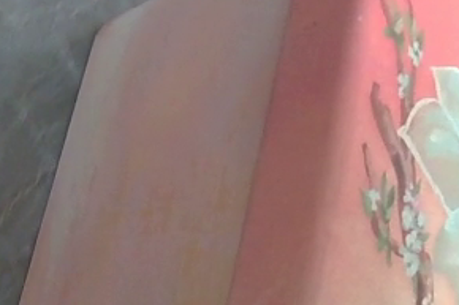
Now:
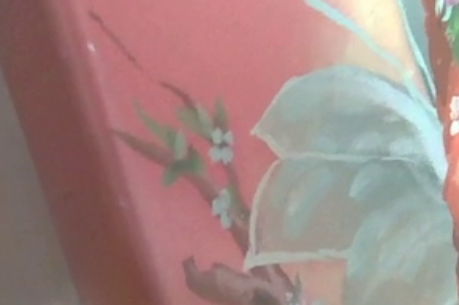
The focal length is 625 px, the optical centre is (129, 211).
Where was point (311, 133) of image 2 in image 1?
moved
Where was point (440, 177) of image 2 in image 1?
moved
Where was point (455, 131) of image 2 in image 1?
moved
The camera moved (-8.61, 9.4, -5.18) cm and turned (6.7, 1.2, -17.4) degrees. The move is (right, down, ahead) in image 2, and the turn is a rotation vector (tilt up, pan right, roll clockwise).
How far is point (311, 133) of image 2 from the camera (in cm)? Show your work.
Match in image 1: it moved, so can't triangulate
Estimated depth ≈ 7.0 cm
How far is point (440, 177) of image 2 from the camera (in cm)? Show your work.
Match in image 1: it moved, so can't triangulate
Estimated depth ≈ 8.6 cm
